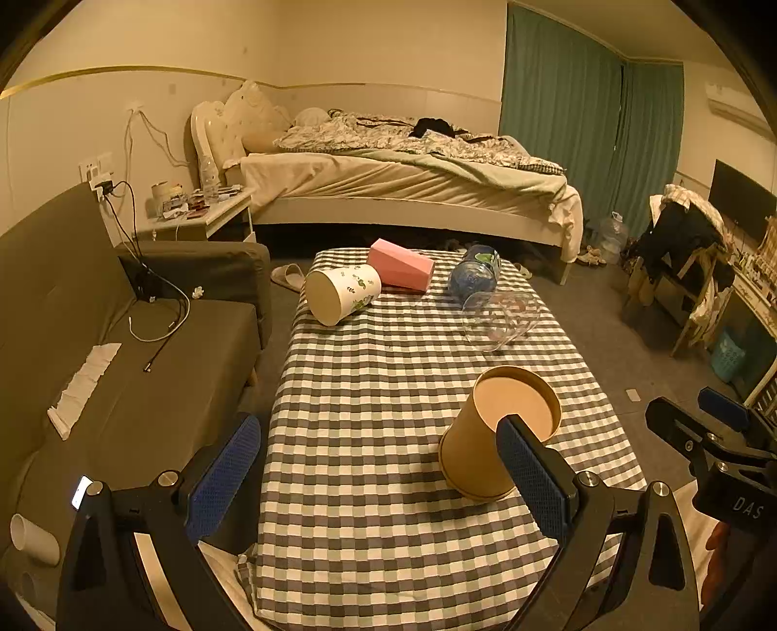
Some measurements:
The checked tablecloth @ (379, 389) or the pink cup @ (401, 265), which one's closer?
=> the checked tablecloth
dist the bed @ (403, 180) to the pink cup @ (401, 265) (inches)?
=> 41.8 inches
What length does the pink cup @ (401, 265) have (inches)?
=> 3.9 inches
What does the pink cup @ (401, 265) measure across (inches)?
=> 2.4 inches
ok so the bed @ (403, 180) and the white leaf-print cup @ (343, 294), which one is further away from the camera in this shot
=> the bed
